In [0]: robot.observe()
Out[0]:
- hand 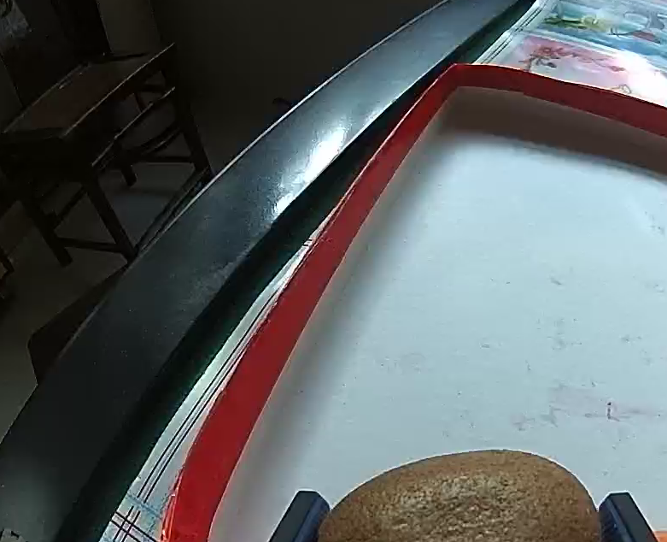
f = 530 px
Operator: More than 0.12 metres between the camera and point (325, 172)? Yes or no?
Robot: yes
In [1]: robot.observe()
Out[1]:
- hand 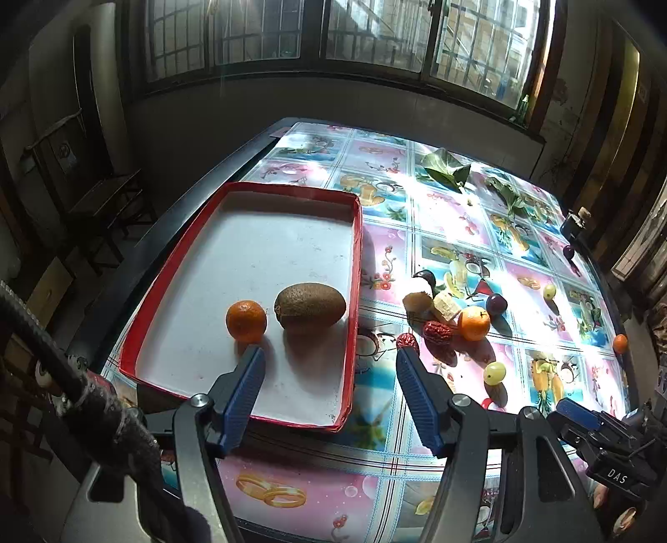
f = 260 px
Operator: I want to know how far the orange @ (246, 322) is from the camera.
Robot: The photo places the orange @ (246, 322) at a depth of 0.2 metres.
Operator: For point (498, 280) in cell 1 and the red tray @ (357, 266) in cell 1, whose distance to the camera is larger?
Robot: Of point (498, 280) in cell 1 and the red tray @ (357, 266) in cell 1, the camera is farther from point (498, 280) in cell 1.
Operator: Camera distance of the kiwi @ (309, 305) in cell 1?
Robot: The range from the camera to the kiwi @ (309, 305) in cell 1 is 0.2 metres.
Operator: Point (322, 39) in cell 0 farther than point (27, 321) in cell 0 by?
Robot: The depth of point (322, 39) in cell 0 minus the depth of point (27, 321) in cell 0 comes out to 0.2 metres.
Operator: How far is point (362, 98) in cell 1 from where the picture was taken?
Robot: Point (362, 98) in cell 1 appears at a camera distance of 1.0 metres.
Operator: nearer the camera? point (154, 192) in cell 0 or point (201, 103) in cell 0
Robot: The nearer to the camera, of point (154, 192) in cell 0 and point (201, 103) in cell 0, is point (154, 192) in cell 0.
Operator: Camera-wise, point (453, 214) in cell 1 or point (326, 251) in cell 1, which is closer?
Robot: Looking at point (453, 214) in cell 1 and point (326, 251) in cell 1, the camera sits closer to point (326, 251) in cell 1.
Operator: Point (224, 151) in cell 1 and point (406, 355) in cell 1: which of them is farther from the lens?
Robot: Between point (224, 151) in cell 1 and point (406, 355) in cell 1, the greater distance from the camera belongs to point (224, 151) in cell 1.
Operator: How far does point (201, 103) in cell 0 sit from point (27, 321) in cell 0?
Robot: Point (27, 321) in cell 0 and point (201, 103) in cell 0 sit about 1.0 metres from each other.
